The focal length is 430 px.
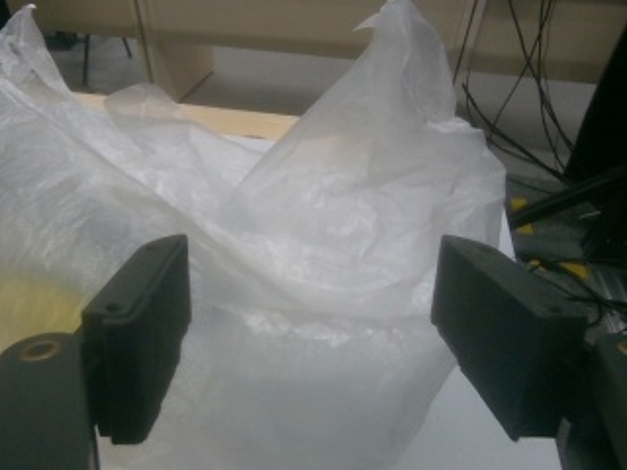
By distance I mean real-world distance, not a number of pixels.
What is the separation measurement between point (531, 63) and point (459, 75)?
0.227 metres

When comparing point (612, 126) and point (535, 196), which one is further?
point (535, 196)

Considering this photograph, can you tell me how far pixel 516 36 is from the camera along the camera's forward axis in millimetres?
1447

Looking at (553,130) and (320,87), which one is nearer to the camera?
(553,130)

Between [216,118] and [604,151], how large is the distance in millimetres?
1165

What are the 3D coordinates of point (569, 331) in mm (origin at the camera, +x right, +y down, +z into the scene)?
(40, 15, 70)

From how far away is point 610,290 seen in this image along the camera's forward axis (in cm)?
121.2

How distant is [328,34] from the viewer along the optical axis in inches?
61.56

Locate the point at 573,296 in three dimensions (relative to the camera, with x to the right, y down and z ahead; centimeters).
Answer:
(68.1, 16.3, 118.2)

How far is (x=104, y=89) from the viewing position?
2.074 meters

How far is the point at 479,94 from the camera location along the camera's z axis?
2.082 meters

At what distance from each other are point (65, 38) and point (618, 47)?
2.607 m

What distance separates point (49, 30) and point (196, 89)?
684 millimetres

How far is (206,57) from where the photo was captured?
2174 mm

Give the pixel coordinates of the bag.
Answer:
(273, 214)

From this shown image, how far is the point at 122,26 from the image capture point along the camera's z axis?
1.639m

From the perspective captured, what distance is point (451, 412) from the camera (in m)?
0.236

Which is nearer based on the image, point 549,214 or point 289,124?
point 289,124
